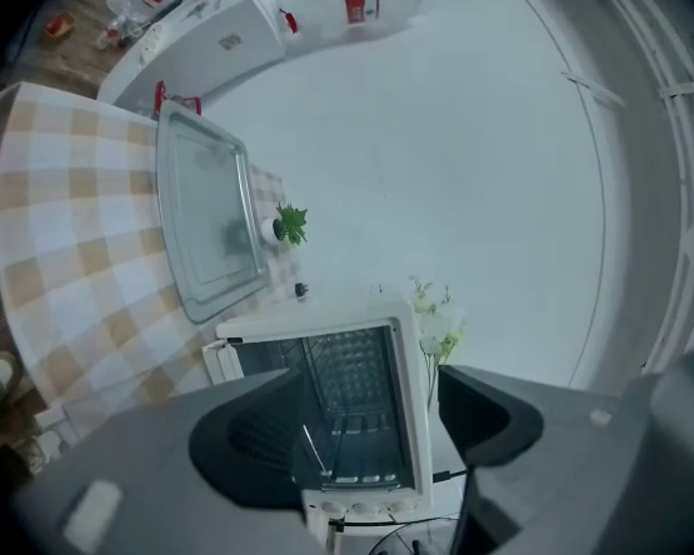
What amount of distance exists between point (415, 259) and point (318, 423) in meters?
0.527

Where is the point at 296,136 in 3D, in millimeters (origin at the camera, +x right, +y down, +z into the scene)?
(-162, -433, 500)

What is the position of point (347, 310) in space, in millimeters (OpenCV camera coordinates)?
(0, 34, 192)

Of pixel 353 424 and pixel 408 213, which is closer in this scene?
pixel 353 424

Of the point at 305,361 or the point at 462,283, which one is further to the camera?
the point at 462,283

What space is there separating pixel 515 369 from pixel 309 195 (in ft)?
3.624

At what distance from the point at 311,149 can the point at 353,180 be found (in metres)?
0.163

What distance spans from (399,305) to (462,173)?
54.2cm

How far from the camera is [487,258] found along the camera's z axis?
52.5 cm

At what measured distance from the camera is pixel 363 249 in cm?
55.9

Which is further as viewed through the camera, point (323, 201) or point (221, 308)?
point (323, 201)

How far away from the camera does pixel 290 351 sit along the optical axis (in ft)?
1.267

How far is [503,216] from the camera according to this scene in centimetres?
48.4

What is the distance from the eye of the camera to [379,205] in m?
0.527

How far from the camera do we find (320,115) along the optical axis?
47.6 cm

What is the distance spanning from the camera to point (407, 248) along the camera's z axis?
54.6 cm

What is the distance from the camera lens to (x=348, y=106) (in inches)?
18.12
